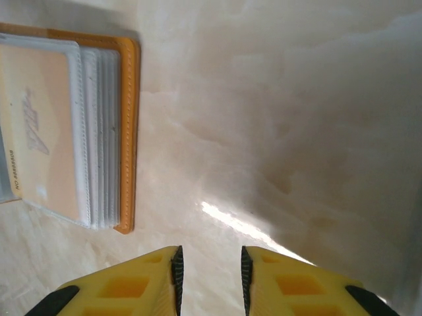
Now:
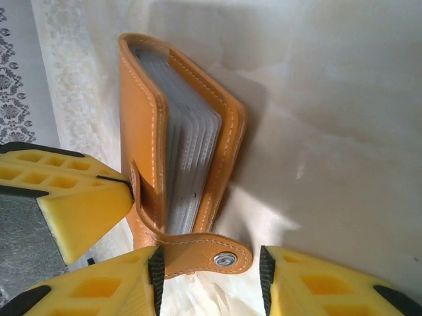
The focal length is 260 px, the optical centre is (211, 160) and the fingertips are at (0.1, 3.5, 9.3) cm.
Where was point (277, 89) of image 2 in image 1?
[172, 107]
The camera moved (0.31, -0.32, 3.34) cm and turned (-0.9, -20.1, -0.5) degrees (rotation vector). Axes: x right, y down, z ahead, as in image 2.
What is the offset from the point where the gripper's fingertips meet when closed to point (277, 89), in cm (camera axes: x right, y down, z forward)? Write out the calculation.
In image 1: (172, 107)
Lens distortion: small, but the shift is too small to rely on once the turn is undone
Depth ≈ 7.9 cm
Right of the camera = (x − centre x) × depth ÷ focal length = (277 − 211) × 7.9 ÷ 260 = 2.0 cm
Down from the camera = (y − centre y) × depth ÷ focal length = (89 − 160) × 7.9 ÷ 260 = -2.2 cm
From the fingertips = (right, down, depth) − fingertips = (2.0, -2.2, 7.9) − (0.1, 3.5, 9.3) = (1.9, -5.7, -1.4) cm
Would closing now pinch that exact spot? no
